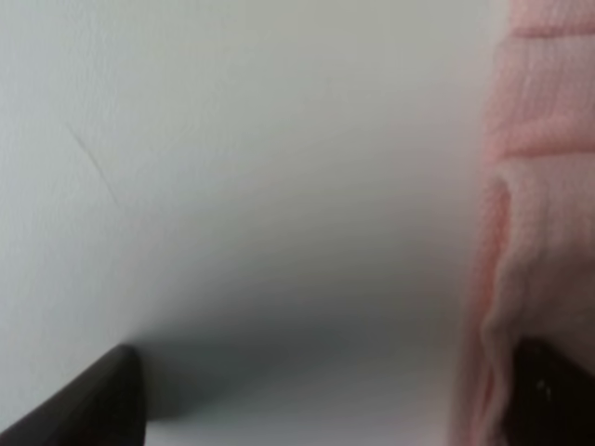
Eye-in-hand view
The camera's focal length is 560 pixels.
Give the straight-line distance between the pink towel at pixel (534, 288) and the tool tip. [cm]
Something like 4.7 centimeters.

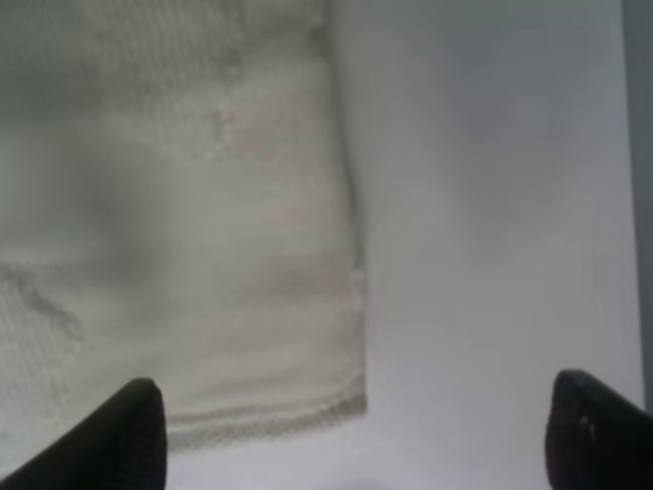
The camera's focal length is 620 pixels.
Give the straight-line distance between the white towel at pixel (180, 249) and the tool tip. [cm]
Something like 5.6 centimeters.

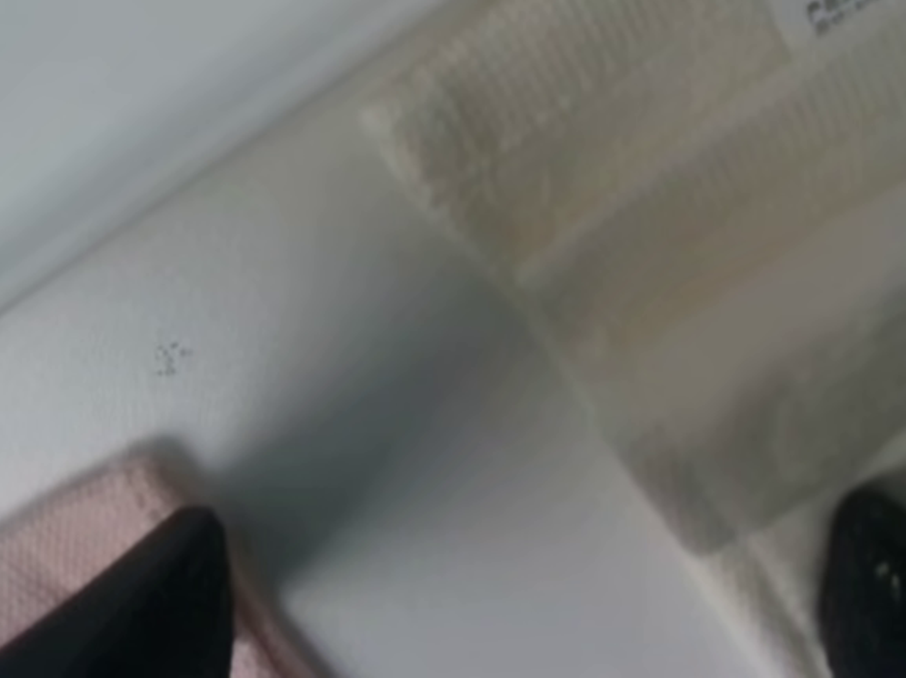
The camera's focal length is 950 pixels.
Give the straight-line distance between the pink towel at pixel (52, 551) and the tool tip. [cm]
Something like 5.5 centimeters.

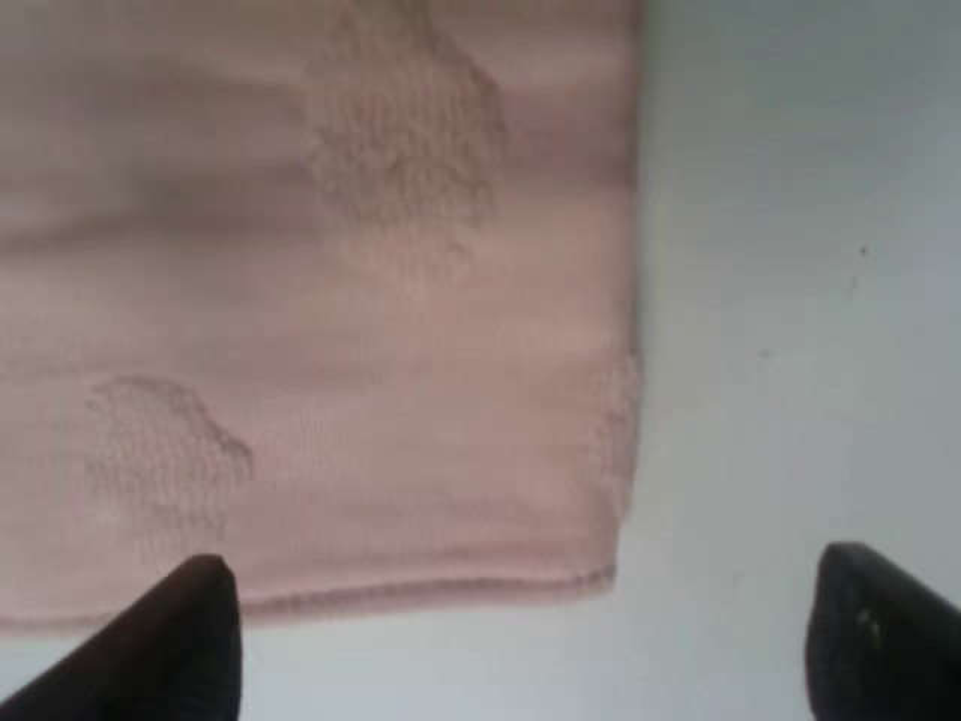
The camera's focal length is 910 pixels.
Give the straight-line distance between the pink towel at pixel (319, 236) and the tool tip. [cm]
Something like 6.4 centimeters.

